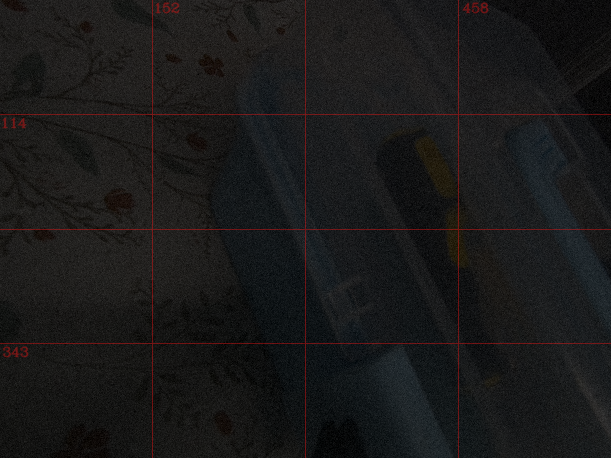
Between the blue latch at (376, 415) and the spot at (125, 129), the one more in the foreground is the blue latch at (376, 415).
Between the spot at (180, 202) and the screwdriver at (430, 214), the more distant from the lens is the spot at (180, 202).
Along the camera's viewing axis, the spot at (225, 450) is 14.1cm out.
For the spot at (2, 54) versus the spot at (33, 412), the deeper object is the spot at (2, 54).
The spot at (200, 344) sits 15.5cm from the camera.
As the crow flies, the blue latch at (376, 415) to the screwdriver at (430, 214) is 5.3cm.
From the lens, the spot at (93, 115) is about 17.7cm away.
